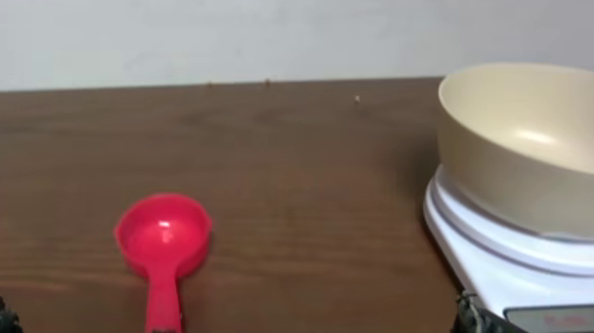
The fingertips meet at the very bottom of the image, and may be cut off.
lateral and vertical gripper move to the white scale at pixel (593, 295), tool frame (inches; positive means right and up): (8, -5)
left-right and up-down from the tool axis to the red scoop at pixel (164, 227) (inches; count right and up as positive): (-2, -5)
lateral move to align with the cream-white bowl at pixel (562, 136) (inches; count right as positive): 10
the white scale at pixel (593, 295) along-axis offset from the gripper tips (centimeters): 14
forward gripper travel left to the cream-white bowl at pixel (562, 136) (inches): 11
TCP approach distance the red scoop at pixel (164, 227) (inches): 8
